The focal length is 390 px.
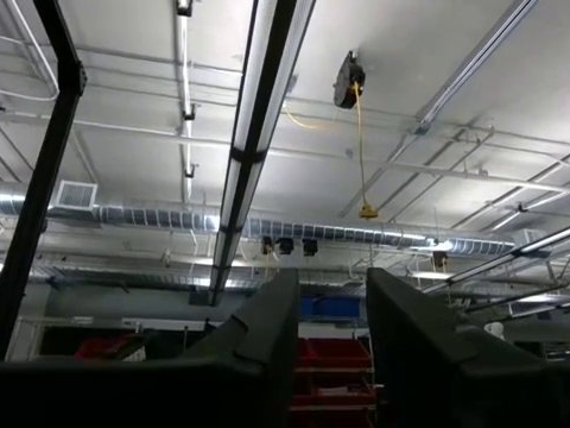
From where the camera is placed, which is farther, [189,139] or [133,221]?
[133,221]

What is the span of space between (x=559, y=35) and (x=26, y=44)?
129.75 inches

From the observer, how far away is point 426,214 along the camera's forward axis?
179.28 inches

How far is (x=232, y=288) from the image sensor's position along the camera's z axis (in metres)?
5.55

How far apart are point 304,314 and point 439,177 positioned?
1955 mm

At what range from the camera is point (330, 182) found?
152.58 inches

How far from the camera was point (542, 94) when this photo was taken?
2.70 meters

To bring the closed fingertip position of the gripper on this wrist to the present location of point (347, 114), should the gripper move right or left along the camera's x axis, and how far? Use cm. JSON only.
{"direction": "right", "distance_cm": 47.5}

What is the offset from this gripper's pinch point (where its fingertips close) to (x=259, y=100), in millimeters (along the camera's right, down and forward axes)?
(-131, -545, 1671)

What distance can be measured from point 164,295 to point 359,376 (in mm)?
3081

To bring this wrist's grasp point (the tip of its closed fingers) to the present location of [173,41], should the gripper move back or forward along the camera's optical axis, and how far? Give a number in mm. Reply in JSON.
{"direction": "forward", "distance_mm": 2266}

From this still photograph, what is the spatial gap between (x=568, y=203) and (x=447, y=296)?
7.217 ft

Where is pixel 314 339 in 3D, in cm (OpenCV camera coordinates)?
(30.4, 130.4, 395.7)

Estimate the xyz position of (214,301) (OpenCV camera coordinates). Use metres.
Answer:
(-0.982, 1.218, 5.342)

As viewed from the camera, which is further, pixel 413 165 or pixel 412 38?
pixel 413 165

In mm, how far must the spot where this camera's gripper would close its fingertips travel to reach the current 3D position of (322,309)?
4020

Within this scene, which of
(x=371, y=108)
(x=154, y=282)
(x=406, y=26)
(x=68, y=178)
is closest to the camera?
(x=406, y=26)

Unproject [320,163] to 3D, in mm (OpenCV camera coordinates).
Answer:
(330, -471, 3581)

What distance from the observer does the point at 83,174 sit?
12.189 ft

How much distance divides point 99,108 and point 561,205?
4.73 meters

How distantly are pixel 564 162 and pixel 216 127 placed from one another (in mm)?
3113

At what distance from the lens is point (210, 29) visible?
2.29 meters

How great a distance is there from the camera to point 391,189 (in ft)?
13.31

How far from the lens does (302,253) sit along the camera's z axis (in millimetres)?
5350

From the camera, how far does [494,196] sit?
13.478 feet

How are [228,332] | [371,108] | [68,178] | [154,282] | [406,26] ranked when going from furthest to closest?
[154,282], [68,178], [371,108], [406,26], [228,332]

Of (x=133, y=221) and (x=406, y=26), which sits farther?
(x=133, y=221)
